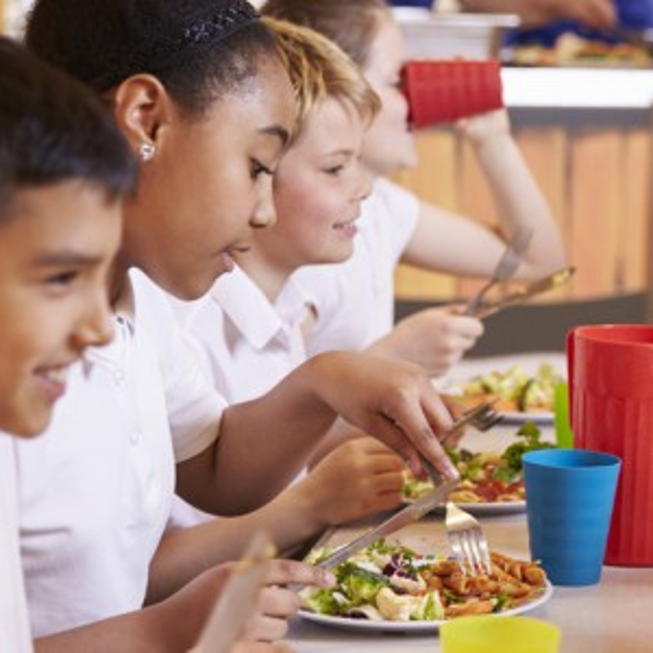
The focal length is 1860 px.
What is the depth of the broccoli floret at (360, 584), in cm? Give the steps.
Endpoints: (336, 578), (385, 578)
Actual size ≈ 4.2 cm
Size in the image = 385 − 336 = 49 px
Depth = focal length × actual size / size in the image = 1860 × 4.2 / 49 = 159.4 cm
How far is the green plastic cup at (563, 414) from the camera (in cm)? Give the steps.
Endpoints: (560, 382), (565, 447)
Actual size ≈ 7.8 cm
Size in the image = √((565 − 560)² + (447 − 382)²) = 65 px
Depth = focal length × actual size / size in the image = 1860 × 7.8 / 65 = 223.2 cm
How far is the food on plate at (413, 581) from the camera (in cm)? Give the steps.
Endpoints: (332, 572), (549, 587)
Actual size ≈ 18.8 cm
Size in the image = √((549 − 332)² + (587 − 572)²) = 218 px
Depth = focal length × actual size / size in the image = 1860 × 18.8 / 218 = 160.4 cm
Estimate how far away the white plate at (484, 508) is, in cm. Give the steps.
Endpoints: (452, 504), (525, 504)
Actual size ≈ 7.7 cm
Size in the image = 525 − 452 = 73 px
Depth = focal length × actual size / size in the image = 1860 × 7.7 / 73 = 196.2 cm
